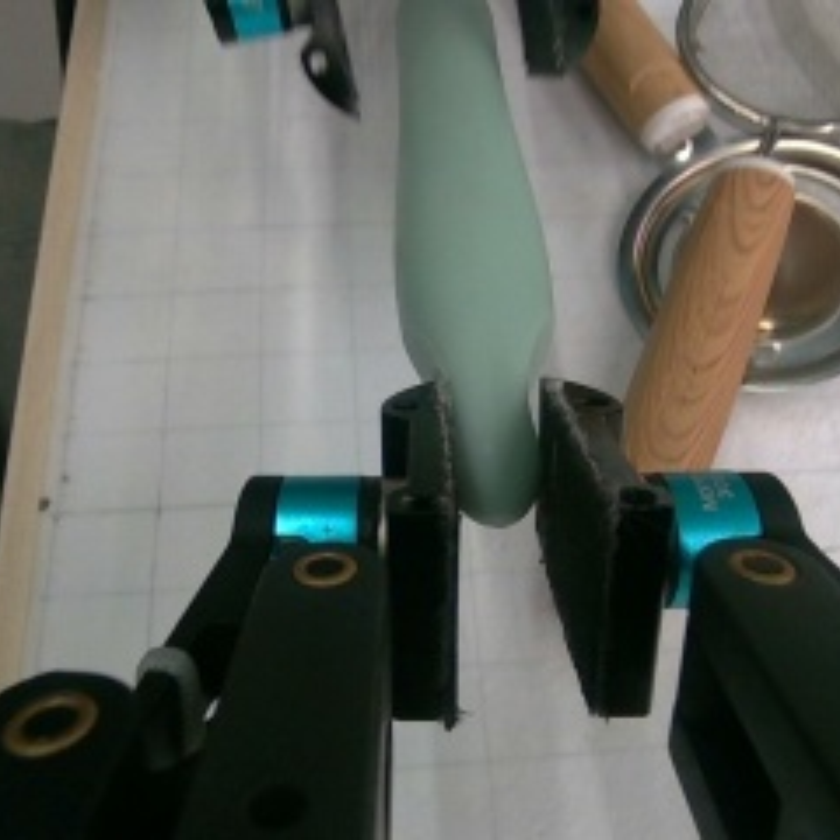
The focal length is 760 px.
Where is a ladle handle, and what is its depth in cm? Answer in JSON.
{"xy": [701, 337], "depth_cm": 17.1}
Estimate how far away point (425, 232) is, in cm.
11.3
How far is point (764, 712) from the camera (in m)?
0.057
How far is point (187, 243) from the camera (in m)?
0.206
